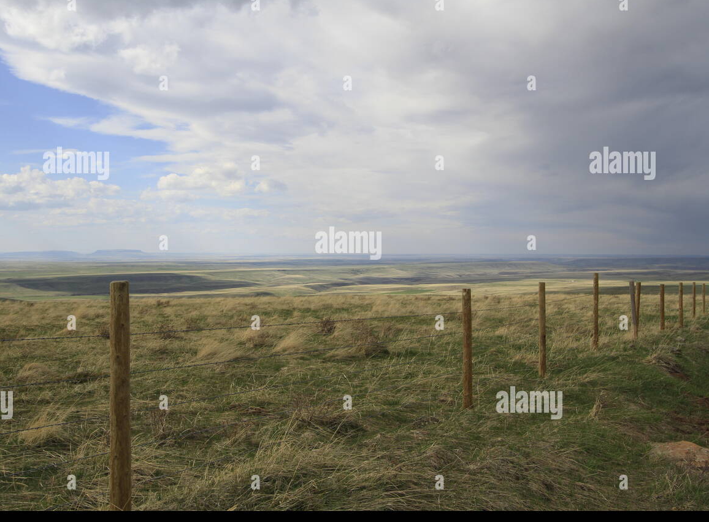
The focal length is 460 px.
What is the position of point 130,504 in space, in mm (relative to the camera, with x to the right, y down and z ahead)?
(-1850, 2010, 3731)

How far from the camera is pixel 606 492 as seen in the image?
4.91 metres

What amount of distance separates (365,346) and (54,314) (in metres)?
13.9

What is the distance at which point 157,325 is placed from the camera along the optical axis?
15379 millimetres

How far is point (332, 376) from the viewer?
8.88 m

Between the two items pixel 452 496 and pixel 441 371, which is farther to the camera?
pixel 441 371

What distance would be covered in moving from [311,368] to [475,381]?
332 centimetres

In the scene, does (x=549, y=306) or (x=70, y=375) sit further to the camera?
(x=549, y=306)

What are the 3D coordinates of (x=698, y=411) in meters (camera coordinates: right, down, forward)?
(6.08, 2.67, 8.15)

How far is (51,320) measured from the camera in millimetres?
16385

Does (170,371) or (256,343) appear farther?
(256,343)

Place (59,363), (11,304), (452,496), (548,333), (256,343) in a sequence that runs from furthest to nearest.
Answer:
1. (11,304)
2. (548,333)
3. (256,343)
4. (59,363)
5. (452,496)

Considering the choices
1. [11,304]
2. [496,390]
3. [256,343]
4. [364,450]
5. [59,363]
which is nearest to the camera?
[364,450]

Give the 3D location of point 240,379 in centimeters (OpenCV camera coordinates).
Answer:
(-218, 229, 876)

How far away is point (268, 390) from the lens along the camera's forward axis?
7966mm

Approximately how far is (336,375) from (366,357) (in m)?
2.13

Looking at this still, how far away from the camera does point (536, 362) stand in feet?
33.2

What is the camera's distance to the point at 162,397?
672cm

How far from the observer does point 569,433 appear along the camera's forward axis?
6.40 meters

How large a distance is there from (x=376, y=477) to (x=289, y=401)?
3.12 metres

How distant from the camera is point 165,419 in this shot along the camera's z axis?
628 centimetres

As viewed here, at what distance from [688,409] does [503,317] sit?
33.7 feet

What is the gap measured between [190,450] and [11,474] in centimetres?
179
